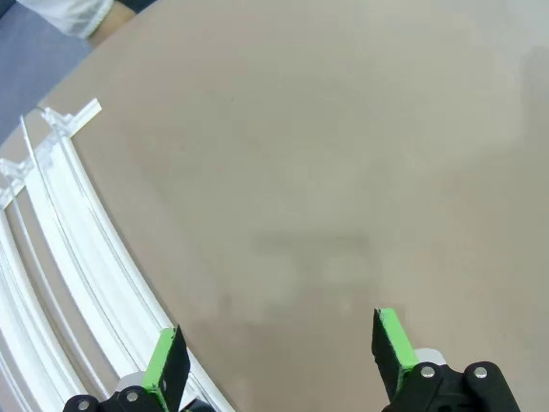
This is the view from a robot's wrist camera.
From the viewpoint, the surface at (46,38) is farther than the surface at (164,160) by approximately 1195 millimeters.
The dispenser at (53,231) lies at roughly 269 millimeters from the camera.
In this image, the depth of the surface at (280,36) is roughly 280 millimeters.
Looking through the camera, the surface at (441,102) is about 253 millimeters away.
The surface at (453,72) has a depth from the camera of 256 millimeters.
